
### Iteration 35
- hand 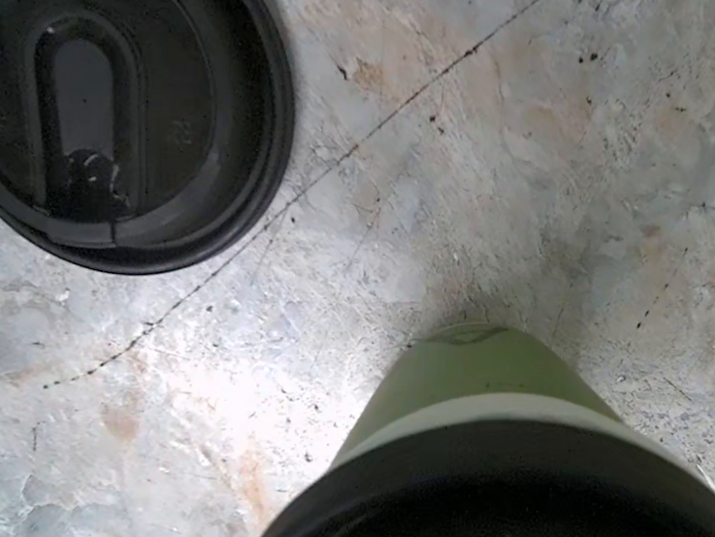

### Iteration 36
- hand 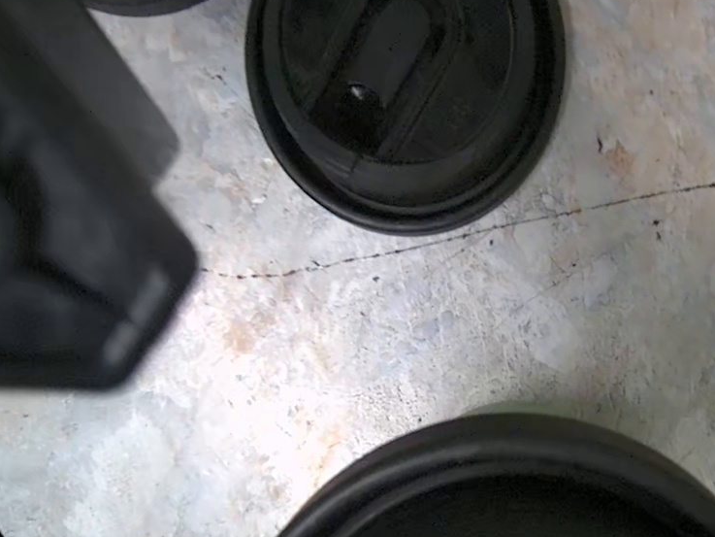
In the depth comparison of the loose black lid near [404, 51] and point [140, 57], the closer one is the loose black lid near [404, 51].
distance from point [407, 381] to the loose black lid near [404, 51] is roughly 9 cm

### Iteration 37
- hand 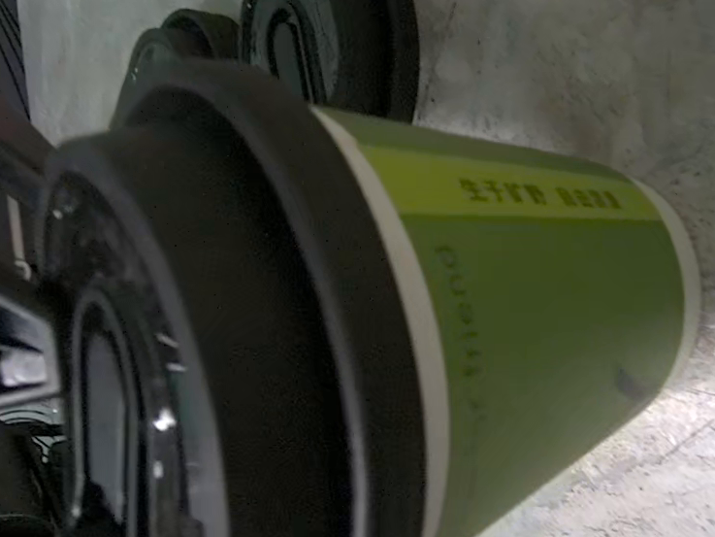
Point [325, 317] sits 8 cm from the camera.
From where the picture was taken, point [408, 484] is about 8 cm away.
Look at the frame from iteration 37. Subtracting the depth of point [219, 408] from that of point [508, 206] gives 3 cm.
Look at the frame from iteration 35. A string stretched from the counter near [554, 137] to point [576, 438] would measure 13 cm.
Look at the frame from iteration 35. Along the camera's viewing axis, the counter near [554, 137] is 19 cm out.
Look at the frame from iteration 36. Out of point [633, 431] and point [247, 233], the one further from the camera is point [247, 233].
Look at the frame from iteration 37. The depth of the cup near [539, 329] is 10 cm.
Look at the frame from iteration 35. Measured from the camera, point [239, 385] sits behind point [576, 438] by 13 cm.
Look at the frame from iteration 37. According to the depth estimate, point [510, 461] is 10 cm from the camera.
